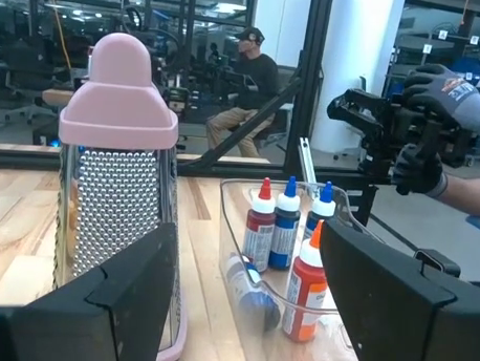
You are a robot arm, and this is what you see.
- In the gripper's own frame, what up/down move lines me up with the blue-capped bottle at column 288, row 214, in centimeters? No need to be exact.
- 14 cm down
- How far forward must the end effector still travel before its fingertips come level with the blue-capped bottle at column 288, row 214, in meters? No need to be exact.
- 0.29 m
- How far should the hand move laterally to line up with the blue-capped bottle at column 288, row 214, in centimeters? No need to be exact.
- 7 cm to the right
